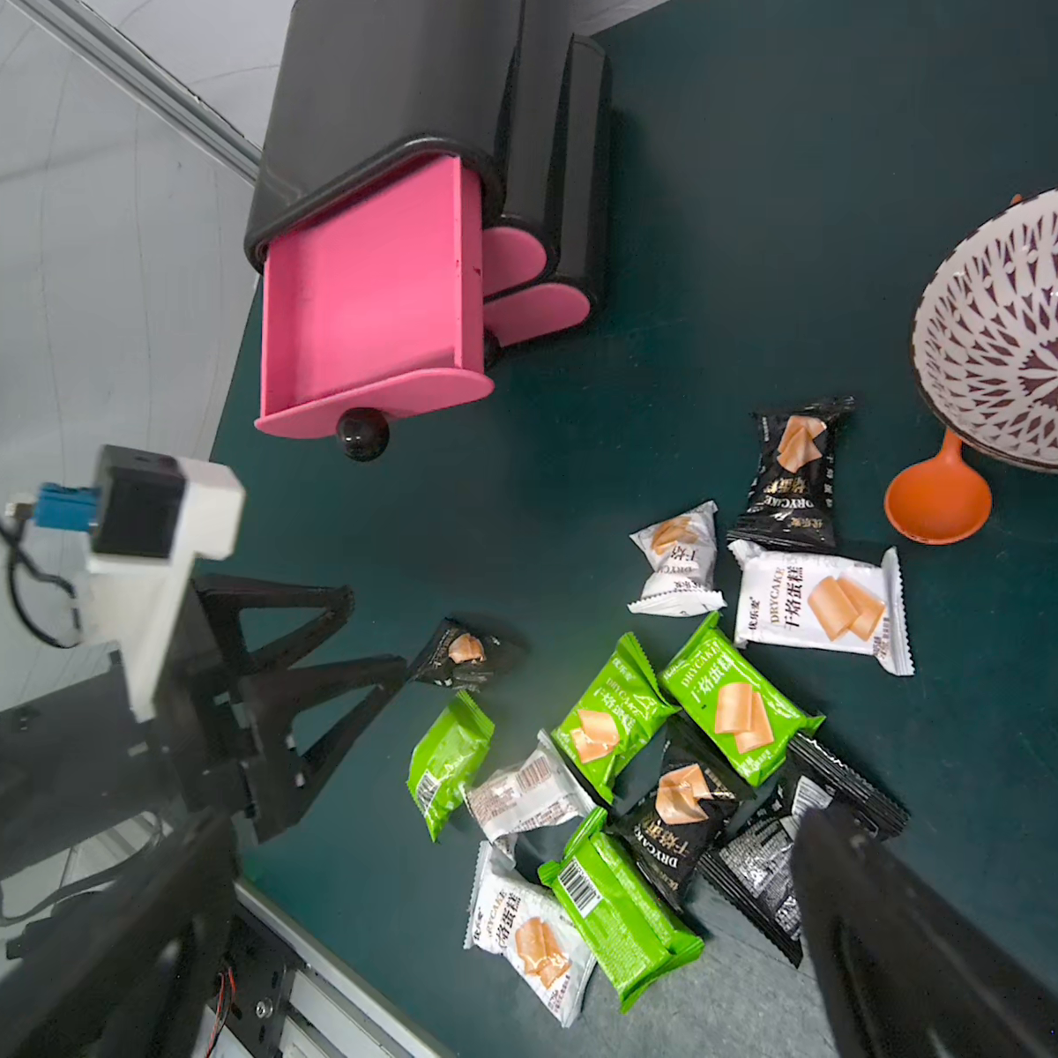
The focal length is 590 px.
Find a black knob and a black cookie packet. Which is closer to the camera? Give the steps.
Black knob: pixel (363, 428), depth ≈ 37.8 cm
Black cookie packet: pixel (786, 519), depth ≈ 32.3 cm
Compare the depths: 32.3 < 37.8
Closer to the camera: black cookie packet
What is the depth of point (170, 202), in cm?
70.2
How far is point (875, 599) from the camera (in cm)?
28.8
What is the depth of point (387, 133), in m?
0.339
